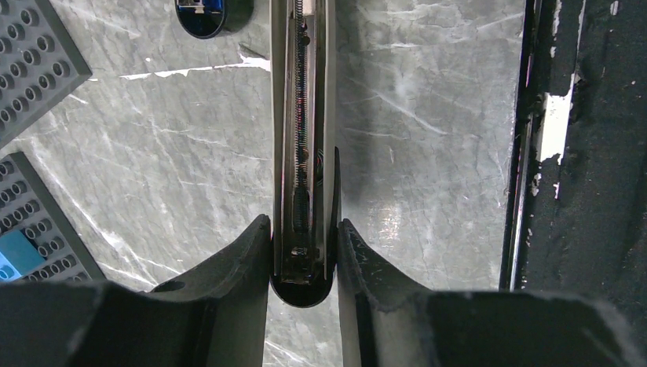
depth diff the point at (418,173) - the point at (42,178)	-7.7 cm
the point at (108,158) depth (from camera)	22.6 cm
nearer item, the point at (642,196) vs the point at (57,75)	the point at (642,196)
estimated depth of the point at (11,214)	25.8 cm
